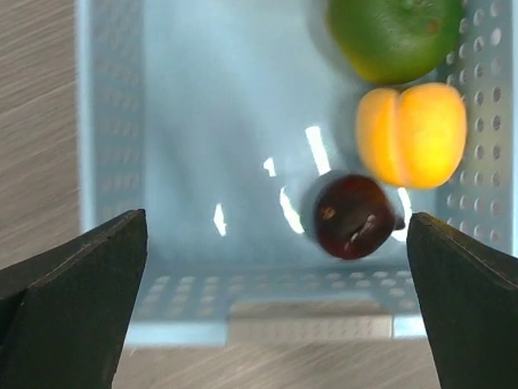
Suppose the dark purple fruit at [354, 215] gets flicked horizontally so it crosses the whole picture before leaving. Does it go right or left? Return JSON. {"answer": "left"}
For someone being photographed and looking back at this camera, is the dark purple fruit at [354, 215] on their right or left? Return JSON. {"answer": "left"}
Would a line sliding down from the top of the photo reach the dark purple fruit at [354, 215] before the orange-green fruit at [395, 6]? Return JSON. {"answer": "no"}
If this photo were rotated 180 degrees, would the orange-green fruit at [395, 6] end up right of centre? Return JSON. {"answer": "no"}
